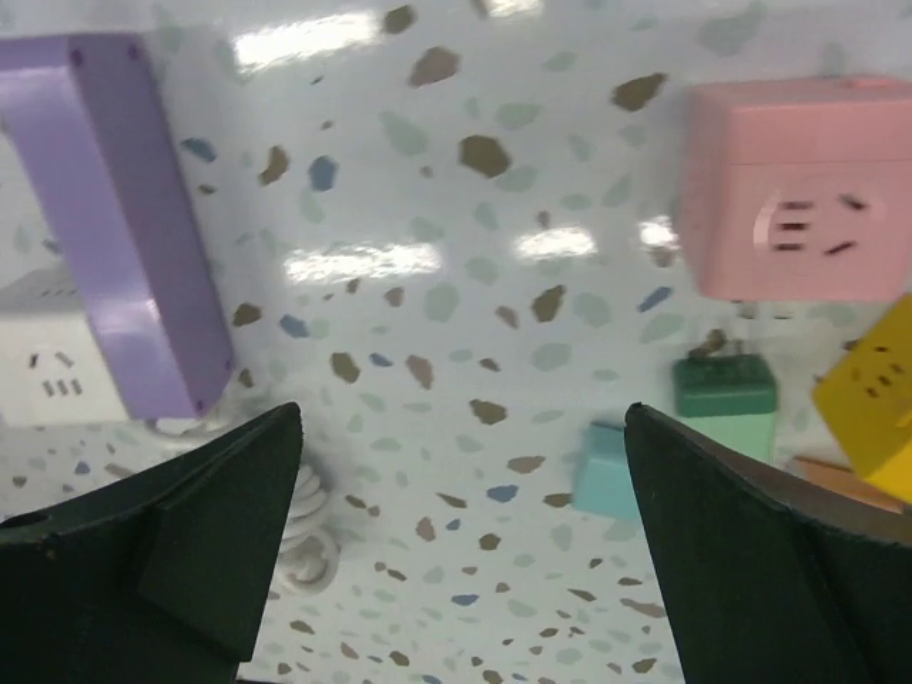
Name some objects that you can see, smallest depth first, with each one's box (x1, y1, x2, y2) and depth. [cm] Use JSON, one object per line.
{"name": "pink power adapter cube", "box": [677, 77, 912, 301], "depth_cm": 15.7}
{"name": "purple rectangular block", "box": [0, 34, 234, 419], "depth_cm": 19.0}
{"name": "yellow dice", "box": [814, 295, 912, 502], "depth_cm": 21.8}
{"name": "green block", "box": [673, 355, 778, 418], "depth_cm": 23.5}
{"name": "green block", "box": [678, 413, 775, 463], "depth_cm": 23.9}
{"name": "white power adapter", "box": [0, 264, 130, 426], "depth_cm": 24.1}
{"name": "light blue block", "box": [573, 423, 640, 522], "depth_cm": 26.7}
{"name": "white coiled cable", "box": [144, 405, 339, 596], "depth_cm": 35.0}

